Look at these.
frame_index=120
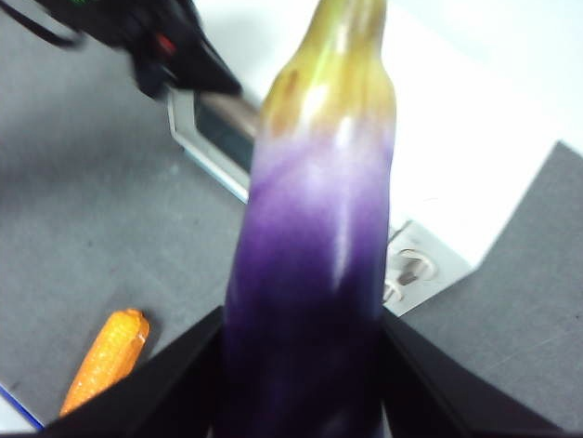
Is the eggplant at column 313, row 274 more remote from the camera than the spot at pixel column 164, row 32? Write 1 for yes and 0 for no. 0
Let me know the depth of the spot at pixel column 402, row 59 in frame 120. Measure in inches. 16.7 inches
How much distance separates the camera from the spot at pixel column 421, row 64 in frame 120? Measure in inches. 16.7 inches
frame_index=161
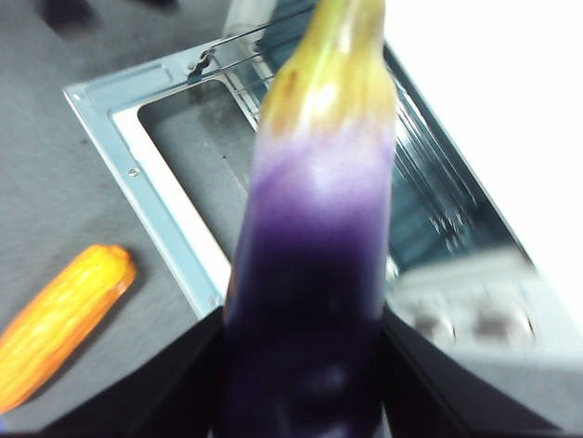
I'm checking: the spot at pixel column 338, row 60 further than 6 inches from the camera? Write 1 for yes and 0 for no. 0
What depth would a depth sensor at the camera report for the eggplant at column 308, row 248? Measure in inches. 3.4 inches
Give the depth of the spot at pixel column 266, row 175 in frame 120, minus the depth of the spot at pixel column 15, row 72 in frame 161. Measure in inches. -10.9 inches
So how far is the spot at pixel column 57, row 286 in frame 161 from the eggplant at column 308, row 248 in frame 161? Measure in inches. 10.9 inches
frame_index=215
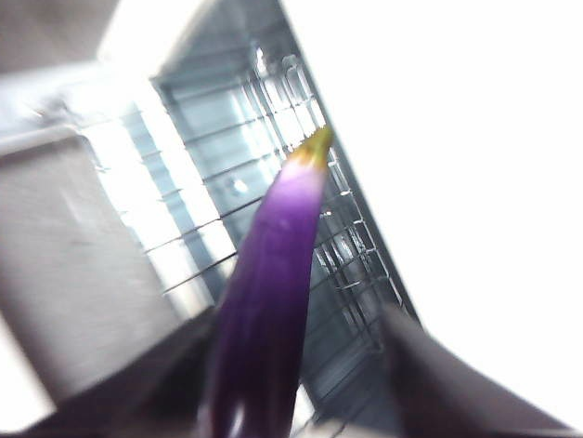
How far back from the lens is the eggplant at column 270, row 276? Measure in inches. 5.0 inches
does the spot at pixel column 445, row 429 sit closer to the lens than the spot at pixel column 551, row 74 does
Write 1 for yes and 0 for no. 1
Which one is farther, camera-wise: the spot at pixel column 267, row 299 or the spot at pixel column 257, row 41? The spot at pixel column 257, row 41
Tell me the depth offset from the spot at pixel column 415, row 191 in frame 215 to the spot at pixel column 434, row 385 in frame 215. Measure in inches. -4.7 inches
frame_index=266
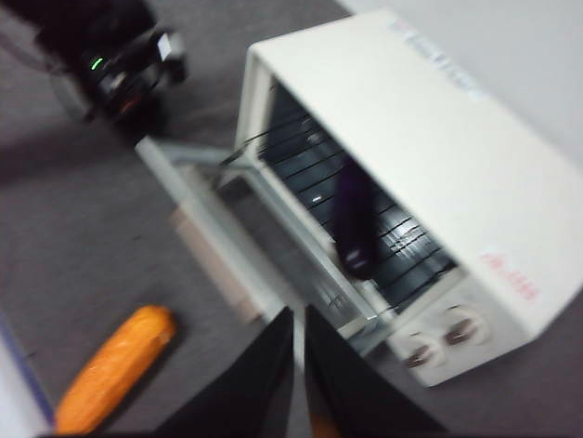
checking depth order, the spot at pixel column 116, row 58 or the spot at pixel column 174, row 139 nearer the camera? The spot at pixel column 116, row 58
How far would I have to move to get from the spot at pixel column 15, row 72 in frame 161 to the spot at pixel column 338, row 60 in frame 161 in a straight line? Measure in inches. 15.2 inches
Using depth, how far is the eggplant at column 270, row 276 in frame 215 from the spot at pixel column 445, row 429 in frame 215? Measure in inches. 2.5 inches
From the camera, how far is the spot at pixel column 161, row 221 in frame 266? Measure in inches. 20.3 inches
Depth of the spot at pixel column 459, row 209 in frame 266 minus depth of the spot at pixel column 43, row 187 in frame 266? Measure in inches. -6.2 inches
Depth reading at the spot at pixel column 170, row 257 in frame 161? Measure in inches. 14.6 inches
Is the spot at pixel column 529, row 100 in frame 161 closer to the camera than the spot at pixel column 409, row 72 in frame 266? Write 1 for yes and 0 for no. 1
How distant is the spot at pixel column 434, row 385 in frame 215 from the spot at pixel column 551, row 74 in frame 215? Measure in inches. 5.1 inches
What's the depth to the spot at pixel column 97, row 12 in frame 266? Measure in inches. 14.3 inches
